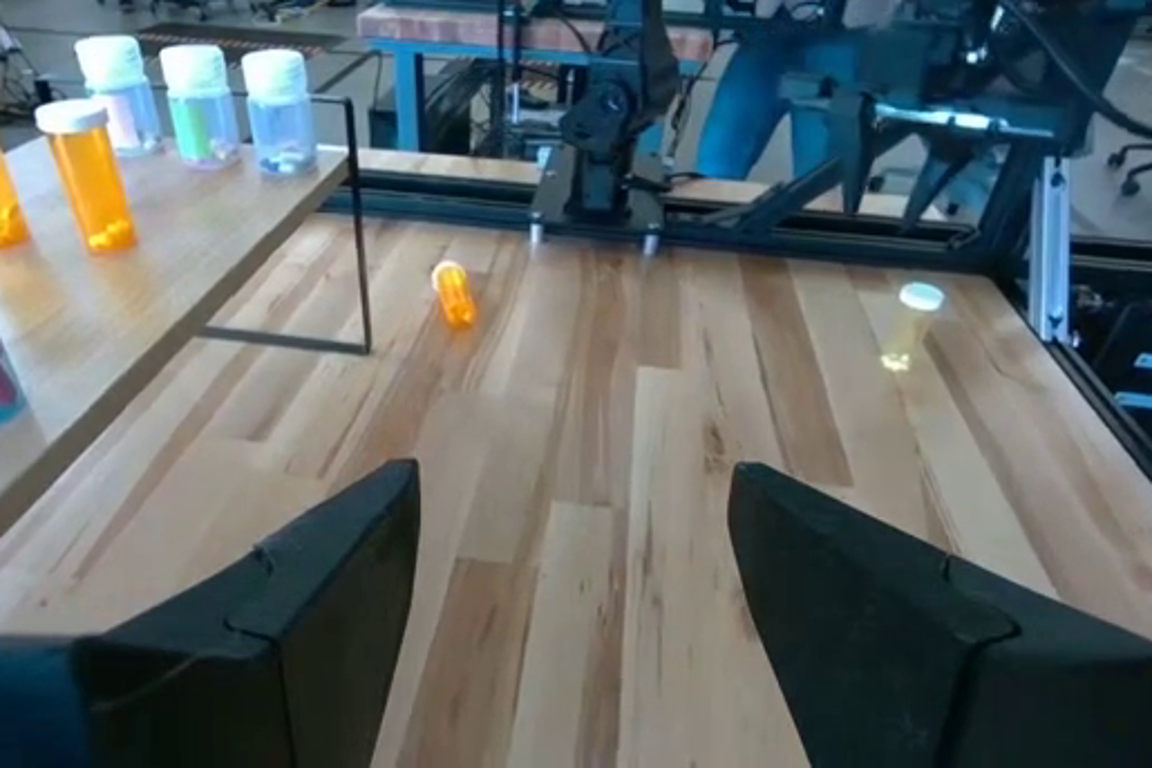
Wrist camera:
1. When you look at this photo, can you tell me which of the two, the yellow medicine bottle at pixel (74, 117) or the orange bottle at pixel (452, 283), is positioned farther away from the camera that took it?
the orange bottle
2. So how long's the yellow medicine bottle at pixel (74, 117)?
65 mm
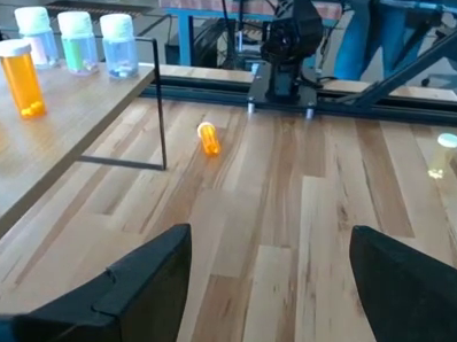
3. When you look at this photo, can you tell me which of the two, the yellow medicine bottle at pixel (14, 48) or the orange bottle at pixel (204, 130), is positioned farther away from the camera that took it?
the orange bottle
